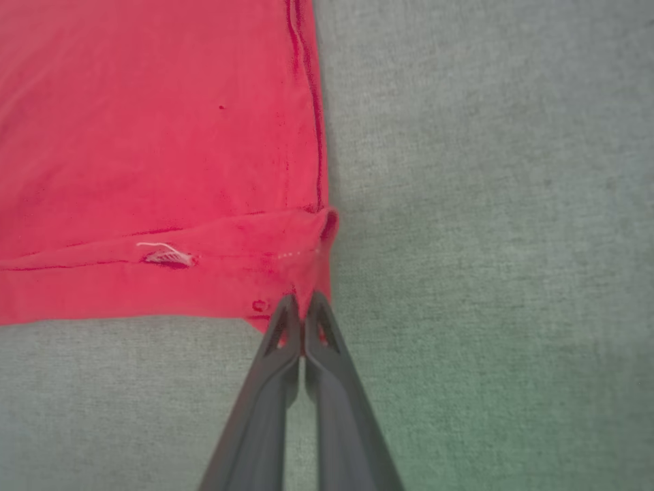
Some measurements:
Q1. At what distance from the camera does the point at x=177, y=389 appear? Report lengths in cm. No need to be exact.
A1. 15 cm

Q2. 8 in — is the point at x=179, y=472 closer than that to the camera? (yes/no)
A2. Yes

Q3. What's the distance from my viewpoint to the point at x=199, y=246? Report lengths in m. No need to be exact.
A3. 0.13 m

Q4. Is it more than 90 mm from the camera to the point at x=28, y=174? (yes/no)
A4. Yes

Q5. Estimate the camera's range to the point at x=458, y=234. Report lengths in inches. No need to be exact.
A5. 5 in

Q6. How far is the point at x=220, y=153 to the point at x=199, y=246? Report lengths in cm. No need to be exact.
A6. 4 cm

